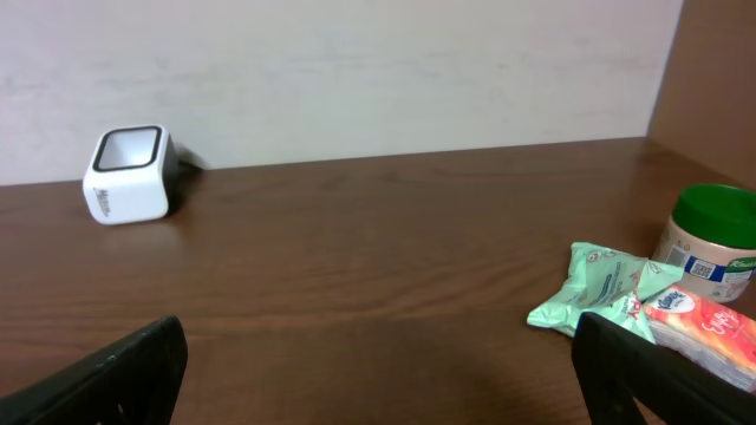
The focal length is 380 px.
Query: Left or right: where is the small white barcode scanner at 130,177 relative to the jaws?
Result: left
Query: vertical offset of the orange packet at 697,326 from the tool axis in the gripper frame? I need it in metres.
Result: down: 0.120
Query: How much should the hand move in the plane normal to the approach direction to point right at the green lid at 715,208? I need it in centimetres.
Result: right: 27.3 / down: 5.4
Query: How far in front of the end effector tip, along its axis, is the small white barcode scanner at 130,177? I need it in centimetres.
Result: 33.7
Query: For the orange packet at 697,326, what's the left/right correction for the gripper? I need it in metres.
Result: right: 0.234
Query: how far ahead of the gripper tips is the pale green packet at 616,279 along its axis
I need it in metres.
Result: 0.188
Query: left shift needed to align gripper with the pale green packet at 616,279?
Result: no
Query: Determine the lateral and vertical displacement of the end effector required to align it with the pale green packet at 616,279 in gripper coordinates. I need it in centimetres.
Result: right: 19.5 / down: 10.8
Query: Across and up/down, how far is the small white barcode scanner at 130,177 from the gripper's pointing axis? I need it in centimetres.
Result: left: 28.1 / down: 7.4
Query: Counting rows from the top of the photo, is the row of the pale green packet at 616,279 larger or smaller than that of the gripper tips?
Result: smaller
